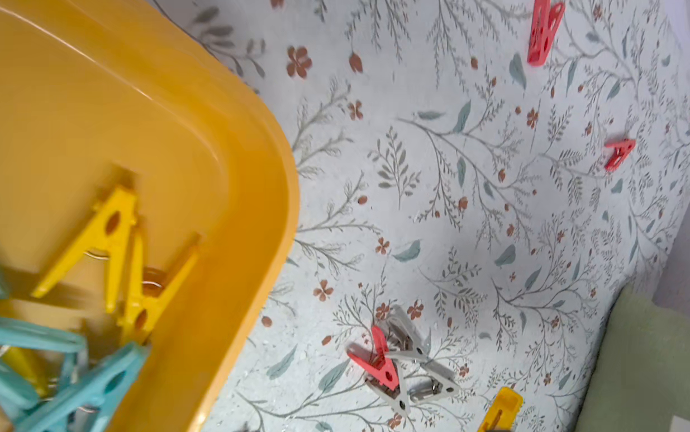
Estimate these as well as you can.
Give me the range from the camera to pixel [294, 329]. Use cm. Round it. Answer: 25
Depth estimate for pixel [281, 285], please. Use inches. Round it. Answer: 10
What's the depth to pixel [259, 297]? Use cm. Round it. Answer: 17
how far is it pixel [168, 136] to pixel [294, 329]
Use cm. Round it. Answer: 13
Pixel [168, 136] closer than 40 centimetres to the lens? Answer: Yes
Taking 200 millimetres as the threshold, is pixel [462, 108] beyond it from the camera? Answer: Yes
